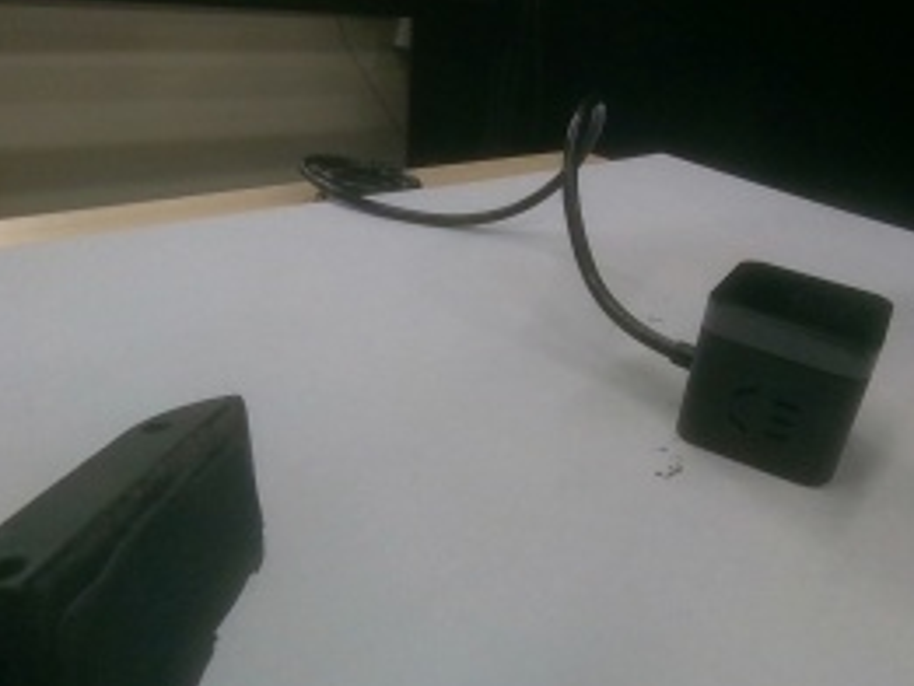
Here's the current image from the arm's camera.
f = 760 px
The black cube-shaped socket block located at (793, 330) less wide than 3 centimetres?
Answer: no
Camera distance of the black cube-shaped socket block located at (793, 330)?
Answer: 25.1 centimetres
